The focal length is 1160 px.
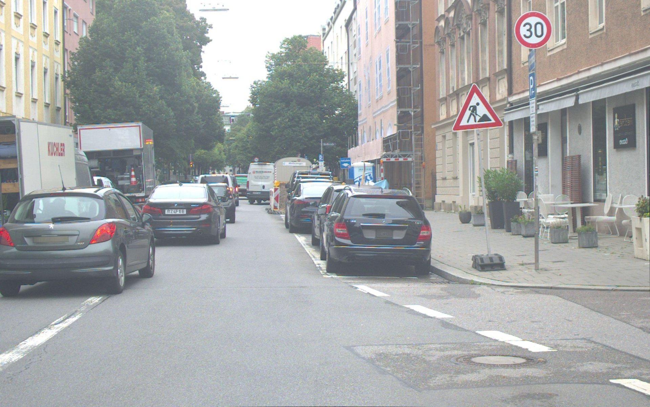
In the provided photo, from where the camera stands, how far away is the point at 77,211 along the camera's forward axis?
15.5 m

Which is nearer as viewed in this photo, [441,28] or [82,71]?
[441,28]

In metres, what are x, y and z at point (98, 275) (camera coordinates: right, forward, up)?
(-2.96, 15.30, -1.00)

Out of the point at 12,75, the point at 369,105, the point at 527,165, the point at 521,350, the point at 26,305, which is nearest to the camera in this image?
the point at 521,350

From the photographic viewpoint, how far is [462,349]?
10.4m

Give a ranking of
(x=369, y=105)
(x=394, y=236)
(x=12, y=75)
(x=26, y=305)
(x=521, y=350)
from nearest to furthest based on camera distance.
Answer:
1. (x=521, y=350)
2. (x=26, y=305)
3. (x=394, y=236)
4. (x=12, y=75)
5. (x=369, y=105)

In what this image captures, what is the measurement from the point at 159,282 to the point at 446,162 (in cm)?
3765

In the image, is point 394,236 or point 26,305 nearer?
point 26,305

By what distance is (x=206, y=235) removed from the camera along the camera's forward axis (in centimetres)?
2659

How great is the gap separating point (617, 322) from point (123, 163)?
124ft

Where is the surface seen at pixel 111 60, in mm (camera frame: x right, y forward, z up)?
(-11635, 63801, 7549)

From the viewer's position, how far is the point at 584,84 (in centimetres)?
2897

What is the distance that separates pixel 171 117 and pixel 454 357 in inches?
2122

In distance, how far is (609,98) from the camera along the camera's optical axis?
2594 cm

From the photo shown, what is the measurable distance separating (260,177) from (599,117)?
47286 millimetres

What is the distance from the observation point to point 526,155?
3560 centimetres

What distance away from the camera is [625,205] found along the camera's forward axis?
2597 centimetres

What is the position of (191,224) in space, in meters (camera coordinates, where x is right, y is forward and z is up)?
(-3.00, 26.46, -0.56)

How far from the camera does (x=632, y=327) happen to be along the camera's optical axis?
11.9 metres

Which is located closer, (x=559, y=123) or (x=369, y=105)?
(x=559, y=123)

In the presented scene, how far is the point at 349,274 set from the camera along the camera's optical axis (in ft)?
63.7

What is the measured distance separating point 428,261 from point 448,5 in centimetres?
3271

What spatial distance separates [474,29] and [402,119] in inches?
512
